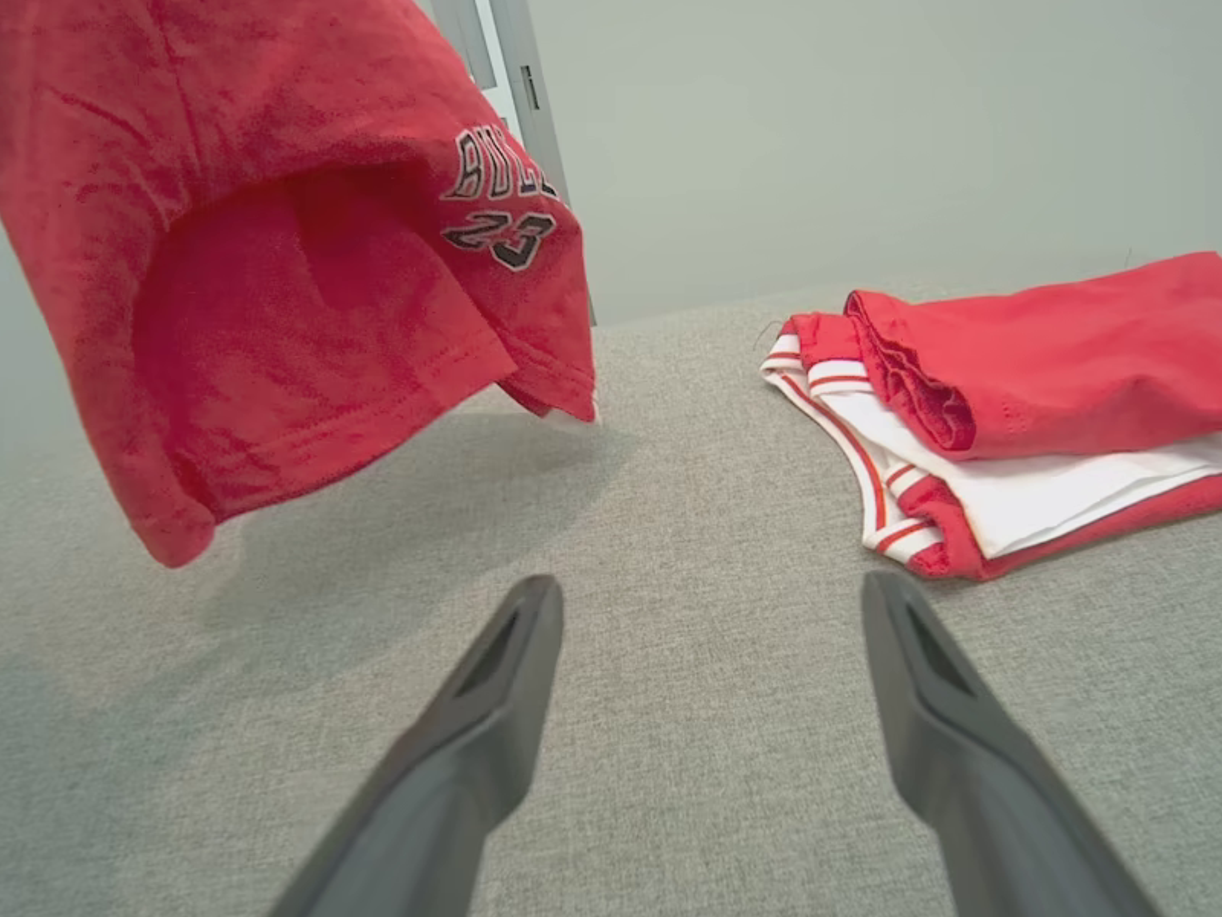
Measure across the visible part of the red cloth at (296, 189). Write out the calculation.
True span ~ 14.4 cm
Edges: (30, 283), (496, 119)
Span in pixels = sqrt((496 - 30)**2 + (283 - 119)**2) = 494 px
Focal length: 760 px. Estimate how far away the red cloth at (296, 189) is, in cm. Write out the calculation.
Distance from the camera = focal length * true span / span in pixels = 760 * 14.4 / 494 = 22.2 cm
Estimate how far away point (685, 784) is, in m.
0.209
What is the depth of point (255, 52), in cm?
21.0
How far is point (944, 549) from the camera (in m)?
0.244
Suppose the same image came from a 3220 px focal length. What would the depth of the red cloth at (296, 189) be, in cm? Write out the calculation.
Distance from the camera = focal length * true span / span in pixels = 3220 * 14.4 / 494 = 93.9 cm
